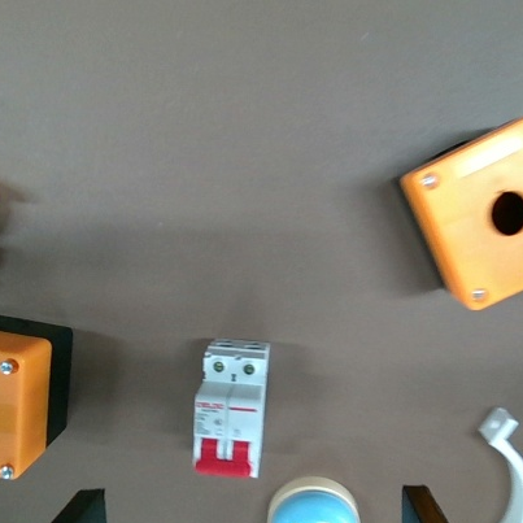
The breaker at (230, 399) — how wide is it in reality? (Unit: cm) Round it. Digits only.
4
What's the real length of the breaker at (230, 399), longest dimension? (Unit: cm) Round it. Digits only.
8
